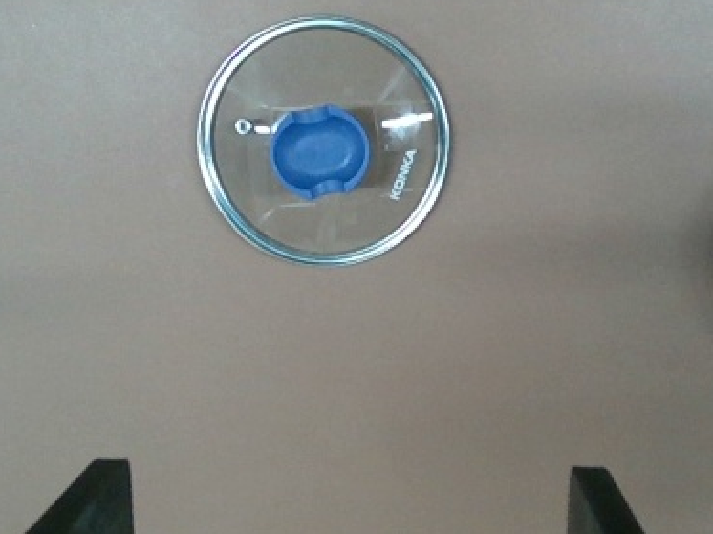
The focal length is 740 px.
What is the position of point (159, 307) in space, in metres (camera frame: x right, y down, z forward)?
(-0.144, 0.029, 0.555)

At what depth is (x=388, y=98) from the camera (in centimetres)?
50.7

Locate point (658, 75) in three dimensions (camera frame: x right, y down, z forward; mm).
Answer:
(210, -133, 497)

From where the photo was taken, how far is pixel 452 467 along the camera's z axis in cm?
58.2

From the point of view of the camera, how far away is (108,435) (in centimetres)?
58.4

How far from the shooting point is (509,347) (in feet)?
1.817

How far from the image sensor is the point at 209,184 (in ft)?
1.717

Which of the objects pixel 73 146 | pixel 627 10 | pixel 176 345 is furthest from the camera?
pixel 176 345

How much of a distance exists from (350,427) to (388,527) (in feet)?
0.300

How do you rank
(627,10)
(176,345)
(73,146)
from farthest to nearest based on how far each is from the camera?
(176,345), (73,146), (627,10)

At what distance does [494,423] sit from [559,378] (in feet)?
0.200

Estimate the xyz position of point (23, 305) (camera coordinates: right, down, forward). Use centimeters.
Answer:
(-24.3, 2.7, 55.8)

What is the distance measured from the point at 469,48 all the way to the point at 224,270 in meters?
0.235

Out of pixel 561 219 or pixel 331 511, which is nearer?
pixel 561 219

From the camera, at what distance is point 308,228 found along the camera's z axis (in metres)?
0.535

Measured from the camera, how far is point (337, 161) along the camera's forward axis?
46.2 cm

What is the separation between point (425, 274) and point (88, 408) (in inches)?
10.83

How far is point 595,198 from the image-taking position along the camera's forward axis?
52.1 cm

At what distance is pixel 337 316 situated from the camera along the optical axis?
55.2cm

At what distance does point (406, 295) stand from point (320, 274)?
0.065 meters

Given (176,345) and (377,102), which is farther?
(176,345)

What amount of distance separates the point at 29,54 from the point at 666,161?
44.9cm

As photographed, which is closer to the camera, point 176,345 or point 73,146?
point 73,146
